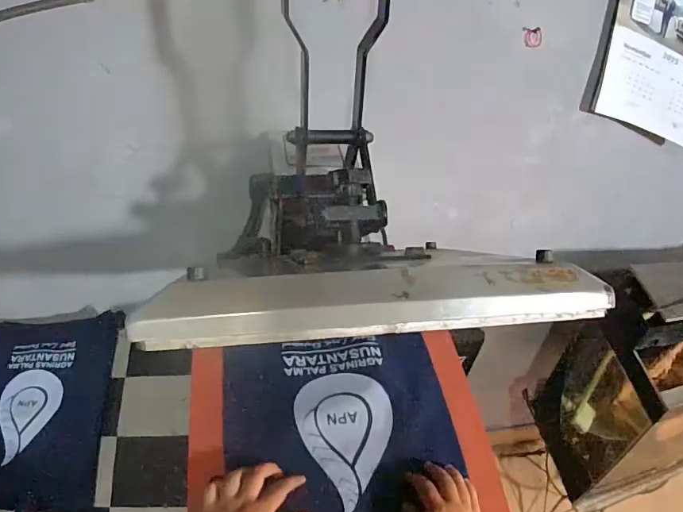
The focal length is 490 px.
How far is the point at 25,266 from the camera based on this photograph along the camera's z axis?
80.4 cm

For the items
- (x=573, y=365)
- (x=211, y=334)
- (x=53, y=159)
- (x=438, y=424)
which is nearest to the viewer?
(x=211, y=334)

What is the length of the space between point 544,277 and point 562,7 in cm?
64.2

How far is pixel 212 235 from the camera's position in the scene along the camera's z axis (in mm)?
857

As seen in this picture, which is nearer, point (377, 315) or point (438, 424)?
point (377, 315)

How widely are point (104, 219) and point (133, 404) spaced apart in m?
0.337

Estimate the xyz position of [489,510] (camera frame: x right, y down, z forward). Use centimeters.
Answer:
(19.2, 29.8, 51.6)

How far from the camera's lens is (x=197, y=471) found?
51.8cm

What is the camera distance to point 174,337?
0.305m

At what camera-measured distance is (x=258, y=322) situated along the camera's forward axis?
0.316 m

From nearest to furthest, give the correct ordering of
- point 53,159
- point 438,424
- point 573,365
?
1. point 438,424
2. point 53,159
3. point 573,365

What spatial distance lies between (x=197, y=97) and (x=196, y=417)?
49.2cm

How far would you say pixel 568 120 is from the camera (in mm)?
861

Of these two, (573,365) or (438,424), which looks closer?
(438,424)

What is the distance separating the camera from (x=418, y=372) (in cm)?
66.7

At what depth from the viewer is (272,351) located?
2.210ft

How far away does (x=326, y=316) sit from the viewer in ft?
1.058

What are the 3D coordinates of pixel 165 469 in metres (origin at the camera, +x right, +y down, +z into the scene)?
(-0.262, 0.321, 0.648)

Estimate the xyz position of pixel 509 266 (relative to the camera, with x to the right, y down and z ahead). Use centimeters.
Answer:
(13.3, 0.5, 36.9)

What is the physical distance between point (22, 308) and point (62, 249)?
176mm

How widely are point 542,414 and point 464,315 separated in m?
1.006

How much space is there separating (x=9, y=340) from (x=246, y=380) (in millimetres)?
543
